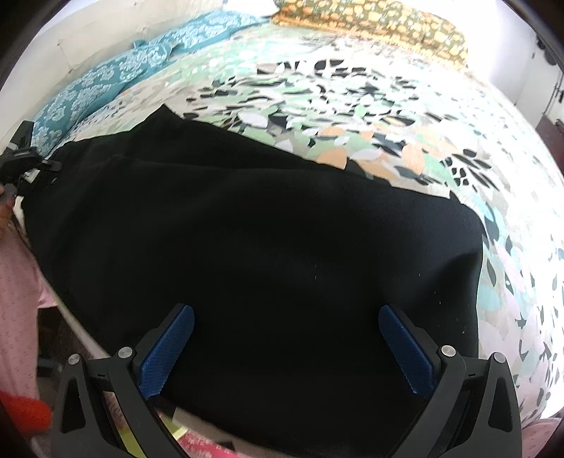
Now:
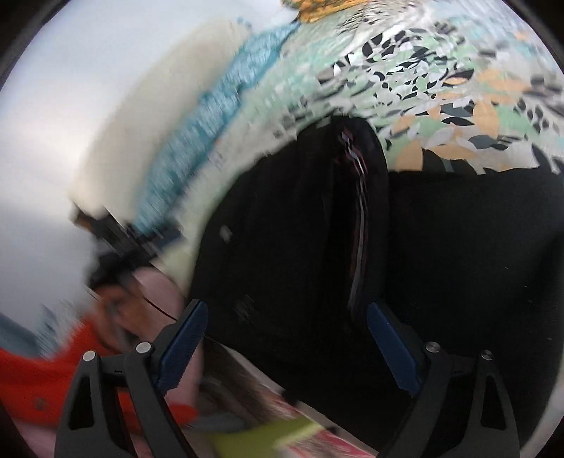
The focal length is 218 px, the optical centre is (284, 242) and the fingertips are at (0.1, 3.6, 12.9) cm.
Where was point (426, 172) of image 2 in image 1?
[350, 172]
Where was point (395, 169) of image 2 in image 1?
[316, 160]
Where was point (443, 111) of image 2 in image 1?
[375, 137]
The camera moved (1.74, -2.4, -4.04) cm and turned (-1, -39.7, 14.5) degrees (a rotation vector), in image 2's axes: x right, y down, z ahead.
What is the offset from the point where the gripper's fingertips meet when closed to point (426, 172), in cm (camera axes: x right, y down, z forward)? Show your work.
Same point in image 1: (350, 172)
Lens distortion: too large to triangulate
Depth ≈ 13.7 cm
Right of the camera ≈ 11.0 cm
Down from the camera ≈ -5.4 cm
Offset = (right, down, depth) - fingertips = (11.0, -5.4, 13.7) - (0.1, 3.6, 12.9) = (10.9, -9.0, 0.8) cm
Is that point where the fingertips would close? no
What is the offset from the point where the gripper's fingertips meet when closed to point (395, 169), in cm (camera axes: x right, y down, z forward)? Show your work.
Same point in image 1: (316, 160)
Lens distortion: too large to triangulate
Depth ≈ 16.4 cm
Right of the camera ≈ 9.6 cm
Down from the camera ≈ -6.3 cm
Offset = (right, down, depth) - fingertips = (9.6, -6.3, 16.4) - (0.1, 3.6, 12.9) = (9.5, -9.9, 3.5) cm
Is that point where the fingertips would close? no
